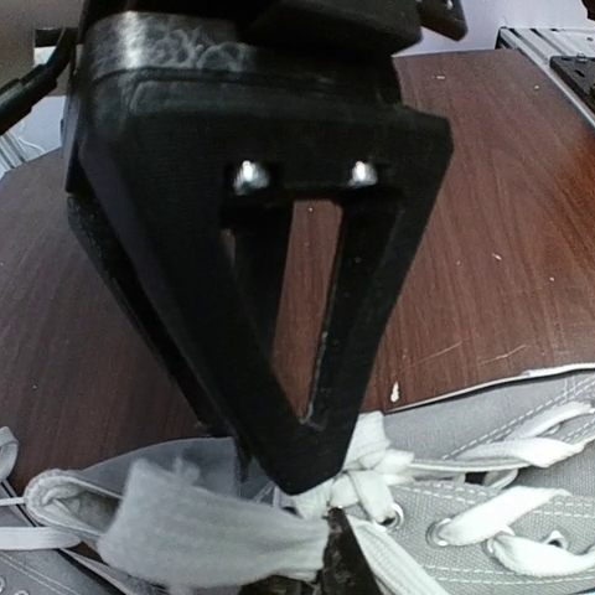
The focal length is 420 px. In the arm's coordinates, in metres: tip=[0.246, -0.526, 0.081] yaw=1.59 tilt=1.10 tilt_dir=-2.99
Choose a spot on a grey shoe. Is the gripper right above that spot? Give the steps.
Grey shoe: pixel (539, 482)
Going straight down, the gripper lands at: (311, 525)
Error right in the picture ≈ 0.063 m
Error up in the picture ≈ 0.007 m
Picture right, in the arm's axes = (cos(yaw), sin(yaw)) = (cos(1.59), sin(1.59)) = (-0.019, 1.000)
Picture up, in the arm's axes = (-sin(yaw), cos(yaw)) = (-1.000, -0.019)
Move = error right * picture right + error up * picture up = 0.063 * (-0.019, 1.000) + 0.007 * (-1.000, -0.019) = (-0.008, 0.063) m
Target = tip + move = (0.246, -0.526) + (-0.008, 0.063) = (0.238, -0.463) m
Length of the move = sqrt((-0.008)^2 + 0.063^2) = 0.064 m
Lined up (within 0.02 m)? 0.064 >= 0.02, so no
